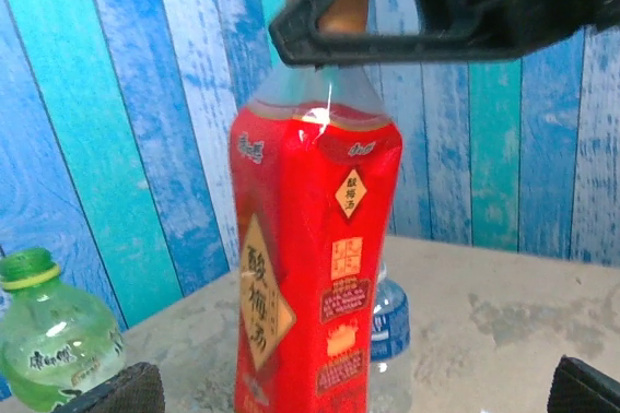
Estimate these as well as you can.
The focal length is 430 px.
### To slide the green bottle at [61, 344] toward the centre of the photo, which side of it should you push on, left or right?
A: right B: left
B

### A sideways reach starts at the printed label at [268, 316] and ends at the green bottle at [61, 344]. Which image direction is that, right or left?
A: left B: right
A

